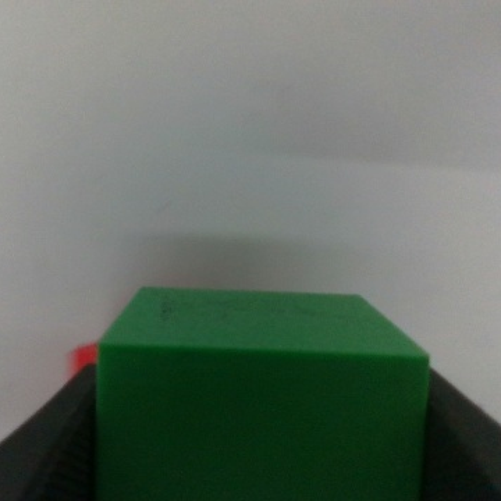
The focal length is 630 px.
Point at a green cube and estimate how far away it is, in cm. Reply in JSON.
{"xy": [262, 384], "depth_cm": 10.0}
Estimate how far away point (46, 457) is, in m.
0.085
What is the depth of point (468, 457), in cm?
8.6
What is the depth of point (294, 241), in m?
0.260
